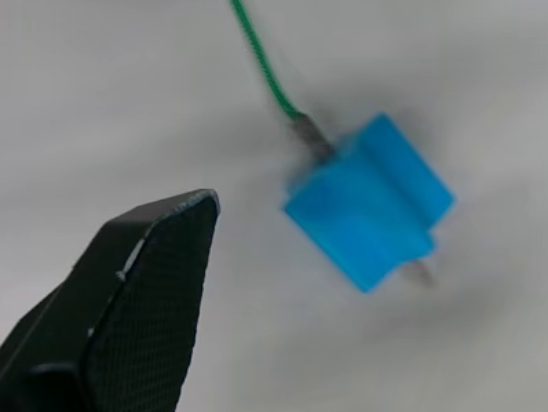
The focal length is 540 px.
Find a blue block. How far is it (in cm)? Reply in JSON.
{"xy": [371, 204], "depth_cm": 13.3}
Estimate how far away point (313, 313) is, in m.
0.133
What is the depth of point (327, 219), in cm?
13.2
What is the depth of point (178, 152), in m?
0.130
